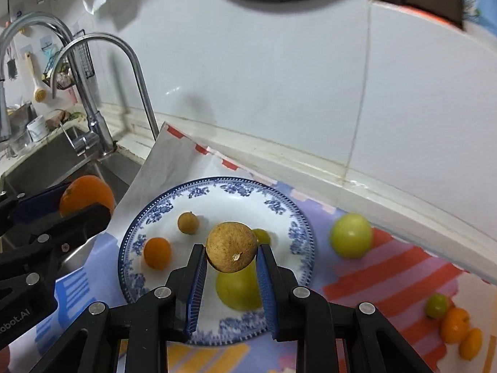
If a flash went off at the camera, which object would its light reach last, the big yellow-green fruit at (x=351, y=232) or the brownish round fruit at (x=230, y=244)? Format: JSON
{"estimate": "the big yellow-green fruit"}
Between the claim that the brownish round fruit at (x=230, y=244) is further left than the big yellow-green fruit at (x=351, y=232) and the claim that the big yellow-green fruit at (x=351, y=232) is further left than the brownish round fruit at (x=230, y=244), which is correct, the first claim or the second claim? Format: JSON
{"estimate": "the first claim"}
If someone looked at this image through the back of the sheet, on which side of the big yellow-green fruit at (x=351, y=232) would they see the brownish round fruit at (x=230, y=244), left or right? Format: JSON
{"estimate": "right"}
